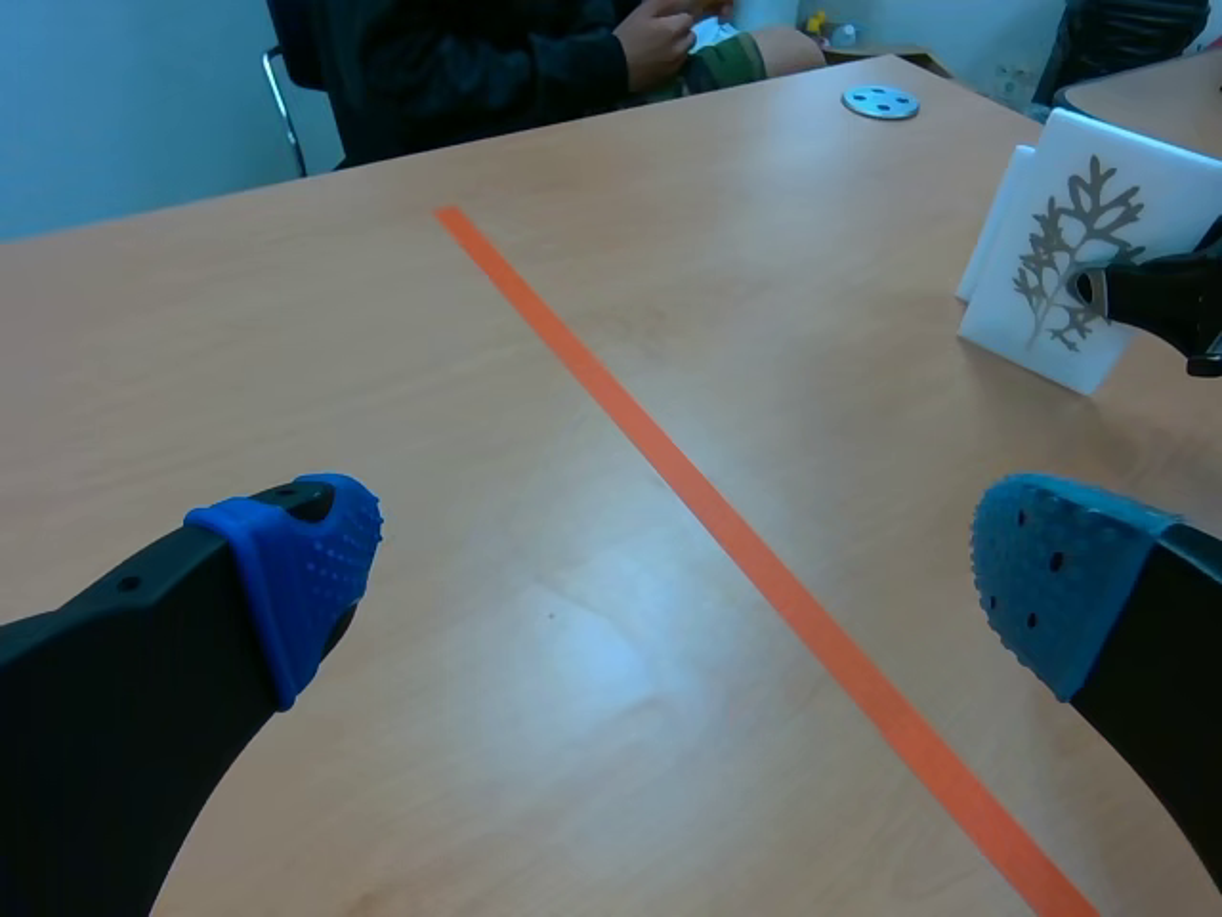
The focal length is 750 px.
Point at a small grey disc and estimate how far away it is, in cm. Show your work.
Pixel: (884, 104)
Endpoints: (844, 103), (919, 103)
Size in the image = 919 - 844 = 75 px
True size ≈ 7.2 cm
Depth = focal length · true size / size in the image = 750 · 7.2 / 75 = 72.0 cm
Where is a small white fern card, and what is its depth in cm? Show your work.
Pixel: (1104, 191)
Endpoints: (1035, 372), (1148, 138)
Size in the image = √((1148 - 1035)² + (372 - 138)²) = 260 px
True size ≈ 13.5 cm
Depth = focal length · true size / size in the image = 750 · 13.5 / 260 = 38.9 cm
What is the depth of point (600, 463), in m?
0.39
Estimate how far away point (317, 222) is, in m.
0.53
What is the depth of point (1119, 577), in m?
0.08
